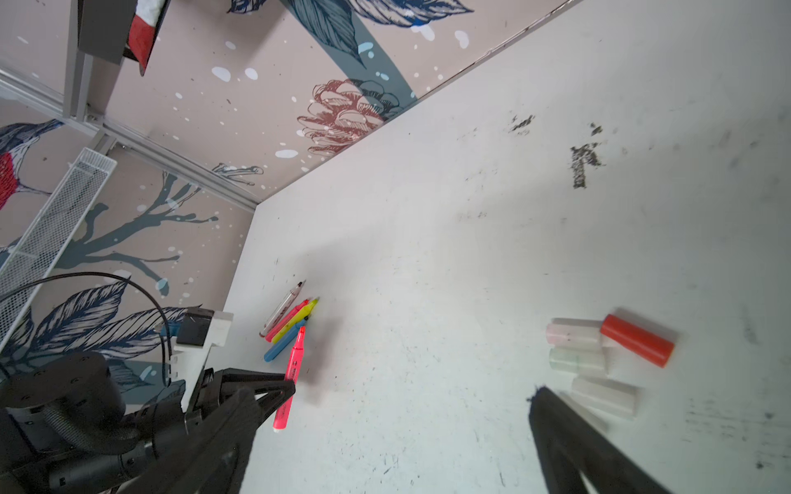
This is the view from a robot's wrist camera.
To close the gap between the red cap at (652, 347) and the yellow marker at (306, 309) by moving only the yellow marker at (306, 309), which way should the arm slide it in the image, left or right? Format: JSON
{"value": "right"}
A gripper heading camera-left to come level with the yellow marker at (306, 309) halts here. Which error is this, stopped short or overshot? Format: JSON
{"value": "stopped short"}
Adding atmospheric haze in post, where far objects fade toward gray, which of the yellow marker at (306, 309) or the red cap at (652, 347) would fade more toward gray? Format: JSON
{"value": "the yellow marker"}
From the camera's view, which way should the gripper move to reach the red cap at (652, 347): left or right? Format: JSON
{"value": "right"}
Using a camera frame where z increases straight out from the lens, is the z value of the yellow marker at (306, 309) smaller than that of the red cap at (652, 347)? Format: JSON
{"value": "no"}
